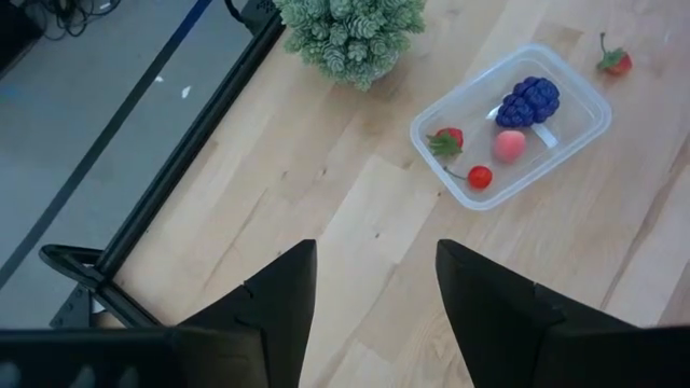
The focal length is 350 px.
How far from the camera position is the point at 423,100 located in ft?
1.403

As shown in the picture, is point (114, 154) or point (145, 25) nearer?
point (114, 154)

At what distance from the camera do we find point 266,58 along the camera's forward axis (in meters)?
0.484

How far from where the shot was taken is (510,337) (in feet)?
0.220

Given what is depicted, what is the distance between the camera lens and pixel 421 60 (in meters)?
0.441

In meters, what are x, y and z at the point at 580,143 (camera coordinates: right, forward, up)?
(0.223, 0.331, 0.051)

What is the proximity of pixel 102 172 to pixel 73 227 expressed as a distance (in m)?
0.264

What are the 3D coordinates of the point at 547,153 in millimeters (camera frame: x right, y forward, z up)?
(221, 384, 48)

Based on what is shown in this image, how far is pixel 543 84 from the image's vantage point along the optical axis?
0.355 m

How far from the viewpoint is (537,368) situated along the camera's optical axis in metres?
0.059

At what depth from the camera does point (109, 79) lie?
1666mm

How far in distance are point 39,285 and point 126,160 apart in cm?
63.2

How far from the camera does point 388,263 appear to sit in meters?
0.389

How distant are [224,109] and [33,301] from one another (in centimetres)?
160.3

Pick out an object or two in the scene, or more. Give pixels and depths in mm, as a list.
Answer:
- tiny red cherry [481,176]: 370 mm
- small strawberry [446,140]: 377 mm

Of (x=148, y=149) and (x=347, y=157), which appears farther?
(x=148, y=149)

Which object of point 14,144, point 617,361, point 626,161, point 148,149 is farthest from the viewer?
point 14,144

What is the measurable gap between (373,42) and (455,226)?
0.696 ft
